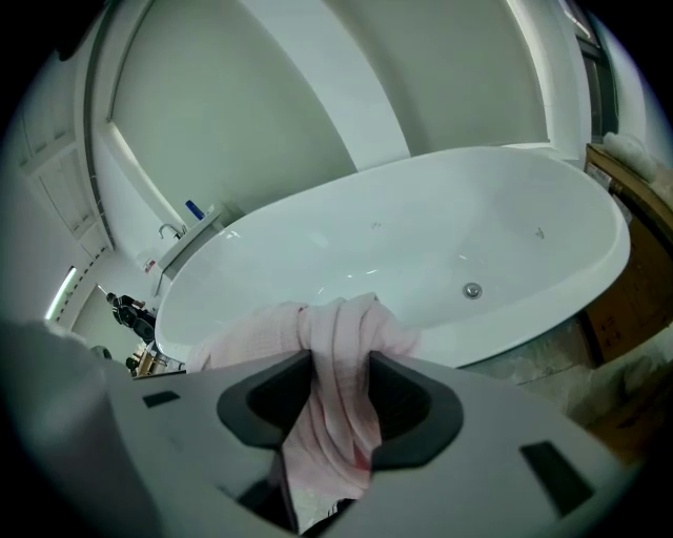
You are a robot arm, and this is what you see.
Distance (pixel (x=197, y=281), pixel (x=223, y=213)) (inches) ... 27.8
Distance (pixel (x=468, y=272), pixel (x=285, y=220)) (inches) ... 32.2
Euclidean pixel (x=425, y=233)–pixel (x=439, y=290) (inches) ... 9.1
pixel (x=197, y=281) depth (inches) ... 21.6
